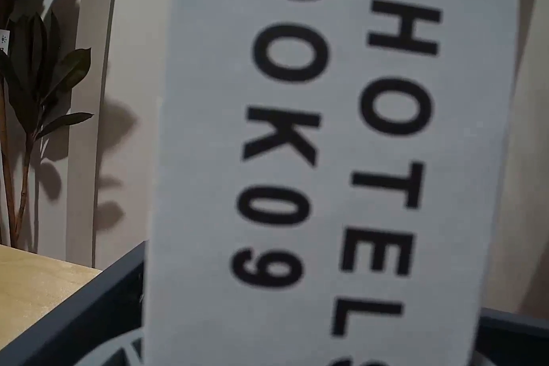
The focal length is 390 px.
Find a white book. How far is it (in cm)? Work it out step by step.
Location: (332, 145)
Opposite edges: (156, 190), (492, 224)
Size in the image = sqrt((492 - 156)^2 + (224 - 190)^2) = 338 px
Real size: about 4.8 cm
Distance from the camera = focal length * real size / size in the image = 390 * 4.8 / 338 = 5.5 cm
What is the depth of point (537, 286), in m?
1.437
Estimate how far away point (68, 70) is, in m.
1.121
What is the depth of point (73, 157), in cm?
130.8
